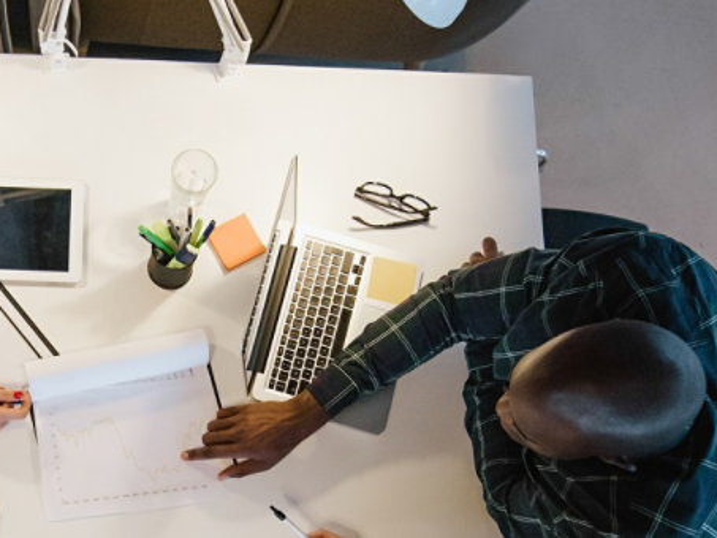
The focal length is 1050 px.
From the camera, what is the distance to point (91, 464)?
150 centimetres

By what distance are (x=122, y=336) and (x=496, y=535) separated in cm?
63

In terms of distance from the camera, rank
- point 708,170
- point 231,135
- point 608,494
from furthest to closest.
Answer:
point 708,170 > point 231,135 > point 608,494

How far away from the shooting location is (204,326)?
1603 millimetres

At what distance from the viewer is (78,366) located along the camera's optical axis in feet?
4.87

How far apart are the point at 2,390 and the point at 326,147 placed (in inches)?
25.6

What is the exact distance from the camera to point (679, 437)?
1.36 meters

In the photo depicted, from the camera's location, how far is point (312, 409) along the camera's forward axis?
1536 millimetres

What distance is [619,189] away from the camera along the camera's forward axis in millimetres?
2787

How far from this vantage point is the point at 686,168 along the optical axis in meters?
2.85

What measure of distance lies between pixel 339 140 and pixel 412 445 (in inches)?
19.6

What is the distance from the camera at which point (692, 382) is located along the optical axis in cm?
127

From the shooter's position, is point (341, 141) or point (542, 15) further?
point (542, 15)

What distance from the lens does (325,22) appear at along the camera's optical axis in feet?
7.45

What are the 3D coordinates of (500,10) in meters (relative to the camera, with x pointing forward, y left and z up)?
(2.11, -0.25, 0.49)

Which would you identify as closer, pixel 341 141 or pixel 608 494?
pixel 608 494

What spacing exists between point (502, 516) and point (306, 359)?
0.35 meters

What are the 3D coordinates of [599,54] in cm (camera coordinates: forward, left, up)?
(288, -58, 55)

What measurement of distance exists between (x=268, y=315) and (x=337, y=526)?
1.07 feet

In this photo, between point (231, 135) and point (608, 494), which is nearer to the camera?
point (608, 494)

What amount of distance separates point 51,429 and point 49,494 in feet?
0.31

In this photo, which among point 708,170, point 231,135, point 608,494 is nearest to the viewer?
point 608,494

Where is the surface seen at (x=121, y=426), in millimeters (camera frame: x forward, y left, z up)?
(1516, 353, -234)
